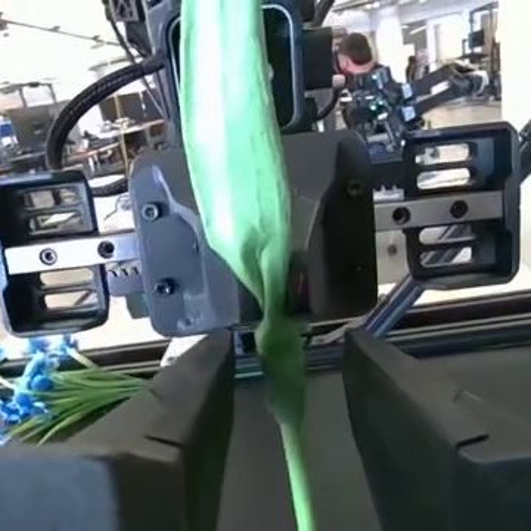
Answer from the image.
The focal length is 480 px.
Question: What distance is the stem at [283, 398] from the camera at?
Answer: Roughly 4.1 inches.

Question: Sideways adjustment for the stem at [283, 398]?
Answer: Roughly 0.1 inches to the left.

